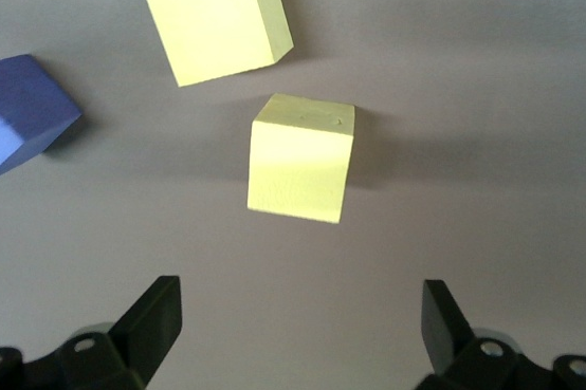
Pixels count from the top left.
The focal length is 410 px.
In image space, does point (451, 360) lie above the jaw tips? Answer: No.
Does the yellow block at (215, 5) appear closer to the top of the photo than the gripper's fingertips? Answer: Yes.
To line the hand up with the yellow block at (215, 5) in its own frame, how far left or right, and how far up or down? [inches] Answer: Go 2.0 inches to the left and 5.2 inches up.
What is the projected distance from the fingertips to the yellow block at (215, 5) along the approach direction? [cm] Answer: Roughly 6.6 centimetres.
